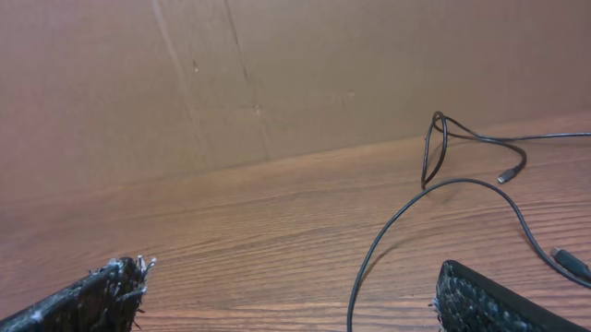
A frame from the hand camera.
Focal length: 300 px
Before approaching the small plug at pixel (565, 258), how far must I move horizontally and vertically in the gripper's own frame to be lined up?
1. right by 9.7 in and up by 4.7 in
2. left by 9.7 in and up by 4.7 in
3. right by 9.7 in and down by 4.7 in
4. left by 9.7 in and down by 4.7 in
3. right by 9.7 in and down by 4.7 in
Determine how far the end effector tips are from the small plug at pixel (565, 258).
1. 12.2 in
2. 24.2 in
1. 12.2 in
